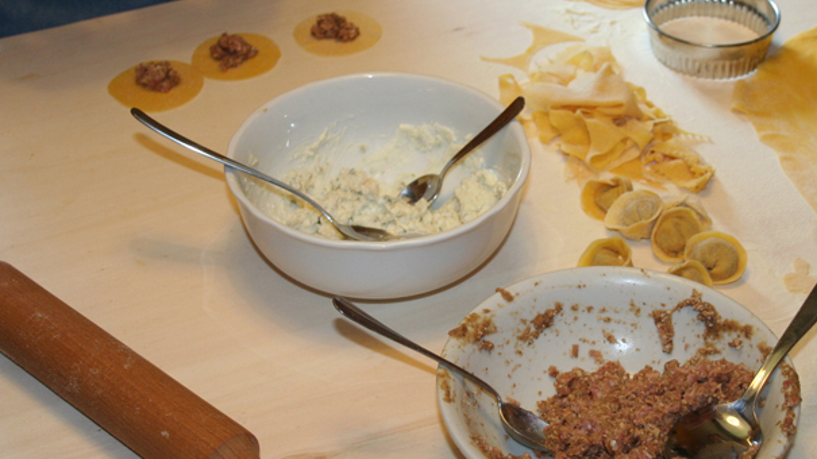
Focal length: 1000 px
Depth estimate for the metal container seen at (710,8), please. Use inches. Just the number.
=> 36.4
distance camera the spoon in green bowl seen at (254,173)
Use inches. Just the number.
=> 25.6
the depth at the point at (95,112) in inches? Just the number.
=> 33.2
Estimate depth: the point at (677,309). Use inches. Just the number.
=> 23.3
